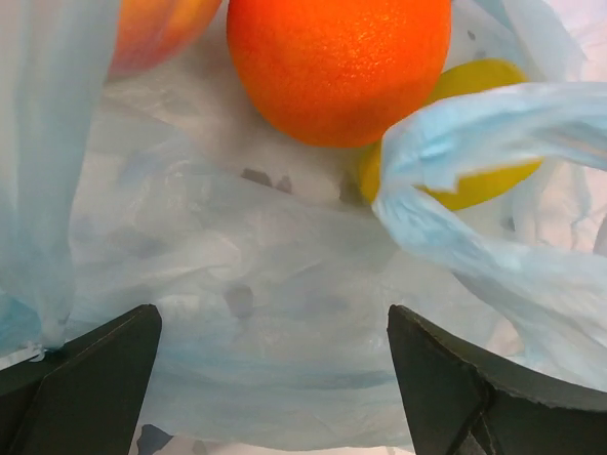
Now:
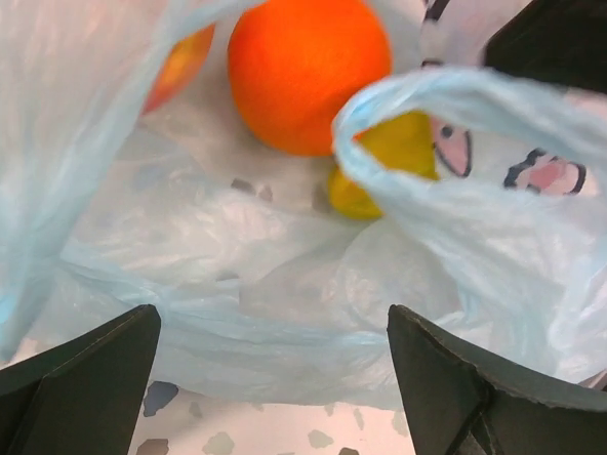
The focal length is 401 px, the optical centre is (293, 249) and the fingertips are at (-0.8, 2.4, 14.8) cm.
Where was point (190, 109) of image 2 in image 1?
[190, 80]
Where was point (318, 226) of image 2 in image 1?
[349, 224]
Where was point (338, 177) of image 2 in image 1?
[371, 165]
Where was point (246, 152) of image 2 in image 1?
[259, 135]
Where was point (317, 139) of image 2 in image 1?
[346, 134]
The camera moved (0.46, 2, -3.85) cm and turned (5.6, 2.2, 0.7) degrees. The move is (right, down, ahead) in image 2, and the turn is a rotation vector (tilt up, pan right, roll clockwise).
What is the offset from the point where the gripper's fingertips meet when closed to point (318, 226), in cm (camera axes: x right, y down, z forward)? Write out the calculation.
In image 1: (349, 224)
Lens distortion: small
Corrected for the turn = (349, 224) rotated by (-5.6, -2.2, -0.7) degrees = (333, 263)
Parallax in y = 263 - 226 = 37 px
Pixels from centre = 263 - 249 = 14 px
Depth = (focal length × move down - pixels from centre × move ahead) / parallax = (401 × 2 - 14 × (-3.85)) / 37 = (802 - (-53.9)) / 37 = 855.9 / 37 = 23.1 cm
Right of the camera = (x - centre x) × depth / focal length = (318 - 293) × 23.1 / 401 = 1.4 cm
Down from the camera = (y - centre y) × depth / focal length = (226 - 249) × 23.1 / 401 = -1.3 cm
From the fingertips = (right, down, depth) - fingertips = (1.4, -1.3, 23.1) - (-0.8, 2.4, 14.8) = (2.2, -3.7, 8.3) cm
Is that point where the fingertips would close? no
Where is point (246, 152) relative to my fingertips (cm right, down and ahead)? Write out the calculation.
In image 1: (259, 135)
Lens distortion: small
Corrected for the turn = (259, 135) rotated by (-5.6, -2.2, -0.7) degrees = (243, 176)
Parallax in y = 176 - 152 = 24 px
Pixels from centre = 176 - 249 = -73 px
Depth = (focal length × move down - pixels from centre × move ahead) / parallax = (401 × 2 - (-73) × (-3.85)) / 24 = (802 - 281.05) / 24 = 520.95 / 24 = 21.7 cm
Right of the camera = (x - centre x) × depth / focal length = (246 - 293) × 21.7 / 401 = -2.5 cm
Down from the camera = (y - centre y) × depth / focal length = (152 - 249) × 21.7 / 401 = -5.2 cm
From the fingertips = (right, down, depth) - fingertips = (-2.5, -5.2, 21.7) - (-0.8, 2.4, 14.8) = (-1.7, -7.6, 6.9) cm
Is that point where the fingertips would close? no
